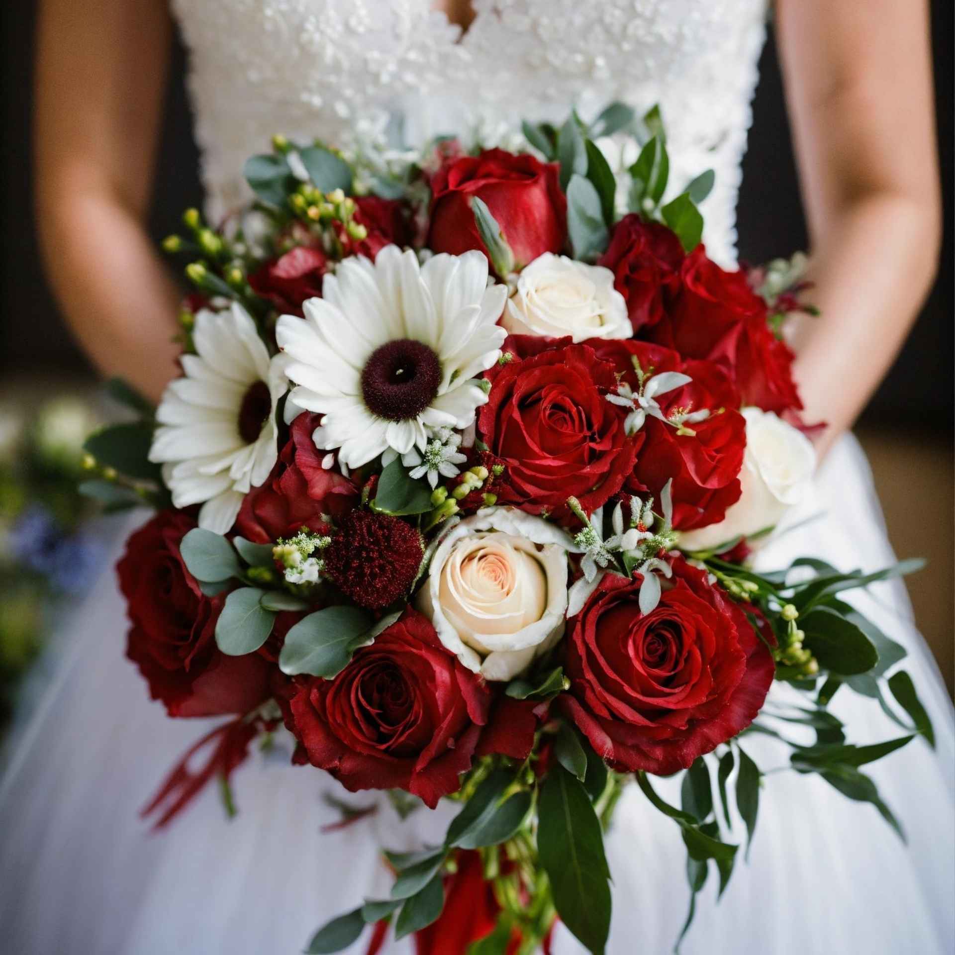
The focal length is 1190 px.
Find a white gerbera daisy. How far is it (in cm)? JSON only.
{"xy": [394, 350], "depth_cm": 49.0}
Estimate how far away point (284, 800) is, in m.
0.69
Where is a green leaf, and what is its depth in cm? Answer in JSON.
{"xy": [748, 796], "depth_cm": 51.0}
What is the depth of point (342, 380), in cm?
48.4
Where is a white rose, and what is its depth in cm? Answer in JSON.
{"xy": [499, 591], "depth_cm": 45.3}
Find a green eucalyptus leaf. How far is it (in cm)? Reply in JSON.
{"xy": [325, 641], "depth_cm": 46.5}
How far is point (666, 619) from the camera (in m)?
0.46
